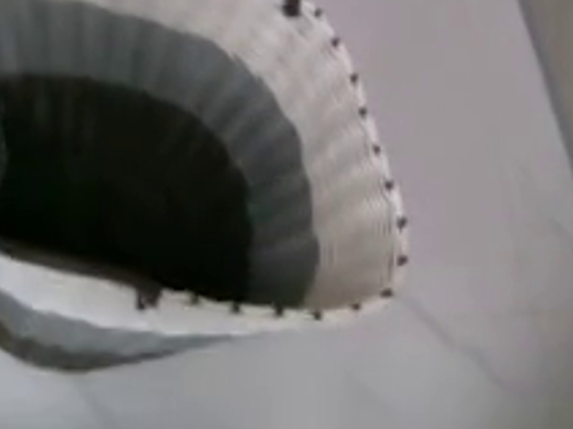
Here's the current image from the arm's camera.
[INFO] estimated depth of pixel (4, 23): 3 feet
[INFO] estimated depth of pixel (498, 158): 4 feet
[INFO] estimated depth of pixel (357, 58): 4 feet
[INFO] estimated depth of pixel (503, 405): 4 feet
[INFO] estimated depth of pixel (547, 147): 5 feet
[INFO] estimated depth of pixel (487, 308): 4 feet
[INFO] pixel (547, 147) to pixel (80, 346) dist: 3 feet
